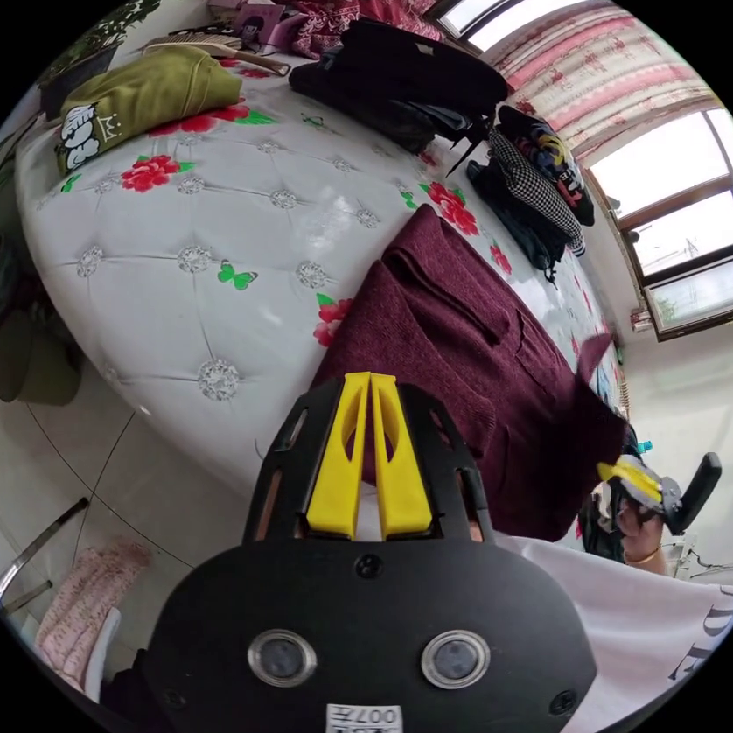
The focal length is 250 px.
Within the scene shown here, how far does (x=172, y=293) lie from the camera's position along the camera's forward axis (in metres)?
0.218

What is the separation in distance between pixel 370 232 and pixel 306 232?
114 mm

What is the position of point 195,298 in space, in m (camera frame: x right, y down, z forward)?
(-0.189, -0.076, 0.230)

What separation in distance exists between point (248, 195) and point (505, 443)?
60.0 cm

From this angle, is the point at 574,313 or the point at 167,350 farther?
the point at 574,313

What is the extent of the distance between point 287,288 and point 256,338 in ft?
0.252

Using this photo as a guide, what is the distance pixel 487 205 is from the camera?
693mm

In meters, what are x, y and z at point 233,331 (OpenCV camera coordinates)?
(-0.144, -0.038, 0.246)

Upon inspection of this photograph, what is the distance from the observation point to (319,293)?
311 millimetres

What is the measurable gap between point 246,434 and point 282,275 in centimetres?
19.4

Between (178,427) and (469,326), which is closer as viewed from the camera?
(178,427)

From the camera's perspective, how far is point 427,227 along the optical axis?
39.1cm

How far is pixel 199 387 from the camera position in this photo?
0.217 metres

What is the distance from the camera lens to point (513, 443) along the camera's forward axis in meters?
0.417

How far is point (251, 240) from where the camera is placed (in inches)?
11.01

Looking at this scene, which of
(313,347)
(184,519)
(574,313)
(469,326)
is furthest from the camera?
(574,313)

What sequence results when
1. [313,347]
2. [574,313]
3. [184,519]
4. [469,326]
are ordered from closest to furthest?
[184,519] < [313,347] < [469,326] < [574,313]

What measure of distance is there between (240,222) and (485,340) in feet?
1.495

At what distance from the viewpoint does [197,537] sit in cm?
17.5

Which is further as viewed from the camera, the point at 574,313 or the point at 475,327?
the point at 574,313

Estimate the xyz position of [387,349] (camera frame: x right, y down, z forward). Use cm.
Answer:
(2.6, -2.2, 31.3)

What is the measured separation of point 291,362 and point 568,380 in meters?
0.841

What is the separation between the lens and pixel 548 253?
73.2 cm
